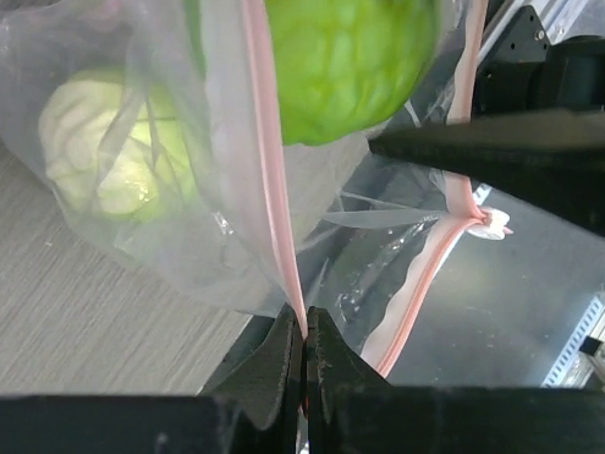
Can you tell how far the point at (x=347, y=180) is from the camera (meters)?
~0.454 meters

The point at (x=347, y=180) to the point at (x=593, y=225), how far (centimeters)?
~35.0 centimeters

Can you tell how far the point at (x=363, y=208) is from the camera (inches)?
~18.6 inches

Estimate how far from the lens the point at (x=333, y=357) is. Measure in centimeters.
~9.5 centimeters

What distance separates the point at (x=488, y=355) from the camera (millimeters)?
~624 millimeters

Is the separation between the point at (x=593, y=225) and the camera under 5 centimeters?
No

